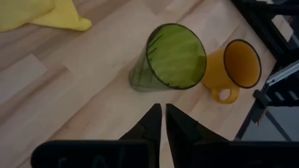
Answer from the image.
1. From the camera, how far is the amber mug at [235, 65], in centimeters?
37.9 cm.
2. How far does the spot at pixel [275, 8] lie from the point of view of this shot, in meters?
0.442 m.
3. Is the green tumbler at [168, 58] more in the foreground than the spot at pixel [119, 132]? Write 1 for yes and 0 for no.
1
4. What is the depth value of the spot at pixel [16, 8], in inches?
9.9 in.
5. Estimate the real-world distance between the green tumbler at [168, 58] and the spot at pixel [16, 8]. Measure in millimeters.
269 mm.
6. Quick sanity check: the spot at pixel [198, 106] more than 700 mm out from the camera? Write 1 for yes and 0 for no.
0
